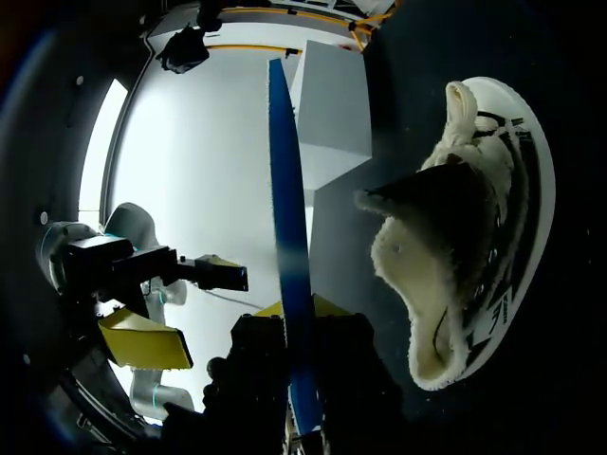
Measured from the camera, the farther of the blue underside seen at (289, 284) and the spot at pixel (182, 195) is the spot at pixel (182, 195).
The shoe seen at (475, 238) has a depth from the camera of 6.1cm.
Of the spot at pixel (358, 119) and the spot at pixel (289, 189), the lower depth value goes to the spot at pixel (289, 189).
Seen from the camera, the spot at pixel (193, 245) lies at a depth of 141.9cm.
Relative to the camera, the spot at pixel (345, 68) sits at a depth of 32.5cm.
